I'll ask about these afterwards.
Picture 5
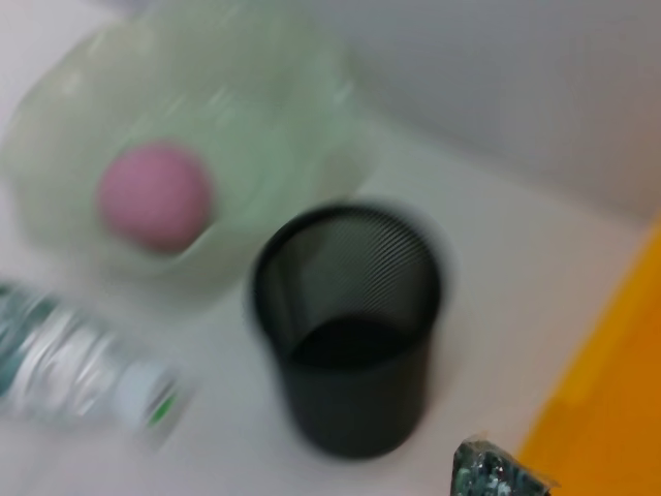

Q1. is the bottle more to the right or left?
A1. left

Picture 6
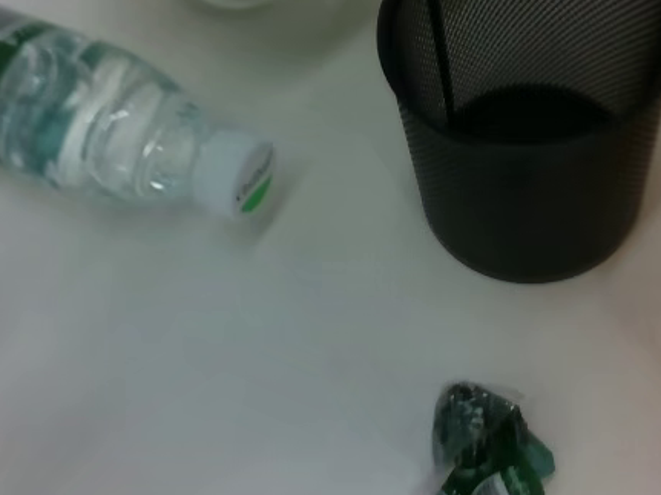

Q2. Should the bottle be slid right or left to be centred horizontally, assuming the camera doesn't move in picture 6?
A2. right

